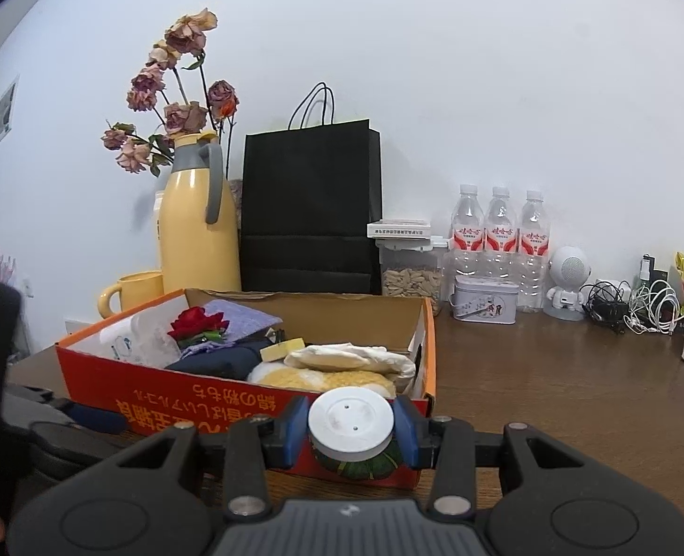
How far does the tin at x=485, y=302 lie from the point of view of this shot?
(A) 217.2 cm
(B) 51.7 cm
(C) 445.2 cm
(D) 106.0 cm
(B) 51.7 cm
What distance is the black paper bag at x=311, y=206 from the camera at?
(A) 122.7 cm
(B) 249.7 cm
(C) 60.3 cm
(C) 60.3 cm
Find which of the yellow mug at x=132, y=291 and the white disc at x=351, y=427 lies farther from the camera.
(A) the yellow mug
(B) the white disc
(A) the yellow mug
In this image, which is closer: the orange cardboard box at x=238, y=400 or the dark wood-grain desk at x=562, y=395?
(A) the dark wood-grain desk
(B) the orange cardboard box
(B) the orange cardboard box
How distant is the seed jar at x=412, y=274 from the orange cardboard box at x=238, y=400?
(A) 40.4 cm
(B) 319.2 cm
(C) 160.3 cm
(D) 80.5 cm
(A) 40.4 cm
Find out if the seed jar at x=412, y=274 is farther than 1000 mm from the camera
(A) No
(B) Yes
(A) No
